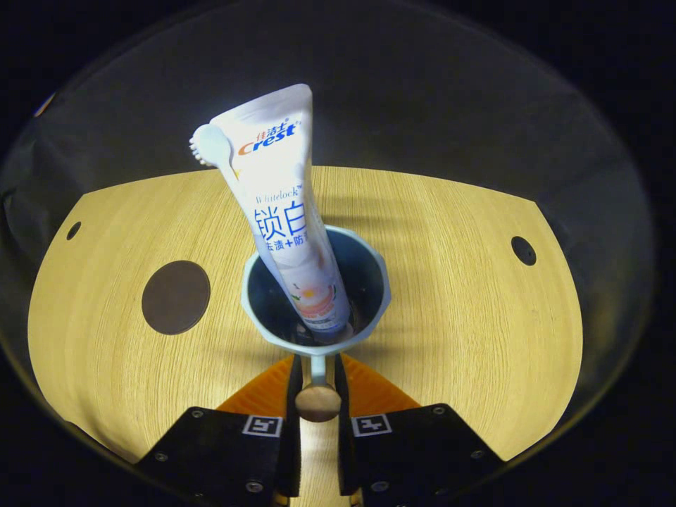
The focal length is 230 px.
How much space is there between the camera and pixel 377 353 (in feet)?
0.598

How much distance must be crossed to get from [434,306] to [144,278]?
0.330m

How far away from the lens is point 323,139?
0.269m

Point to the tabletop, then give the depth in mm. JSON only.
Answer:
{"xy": [460, 296], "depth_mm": 217}

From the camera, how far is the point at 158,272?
201 millimetres

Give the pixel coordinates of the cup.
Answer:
(315, 338)

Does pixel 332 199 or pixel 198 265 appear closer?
pixel 198 265

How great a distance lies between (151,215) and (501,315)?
496mm

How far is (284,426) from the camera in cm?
6.0

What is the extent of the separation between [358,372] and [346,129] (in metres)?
0.293

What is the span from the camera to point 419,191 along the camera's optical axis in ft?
0.981

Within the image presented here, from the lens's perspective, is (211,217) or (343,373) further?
(211,217)

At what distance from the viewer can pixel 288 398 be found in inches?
3.48

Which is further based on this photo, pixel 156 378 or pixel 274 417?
pixel 156 378

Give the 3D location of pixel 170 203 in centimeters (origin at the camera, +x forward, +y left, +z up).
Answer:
(26.1, 24.5, 8.9)

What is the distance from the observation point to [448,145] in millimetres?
254

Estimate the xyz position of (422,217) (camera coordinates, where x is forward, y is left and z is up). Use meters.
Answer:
(0.271, -0.109, 0.051)

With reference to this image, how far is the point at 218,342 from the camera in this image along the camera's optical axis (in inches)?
6.71

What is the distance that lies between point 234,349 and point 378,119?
32.6cm
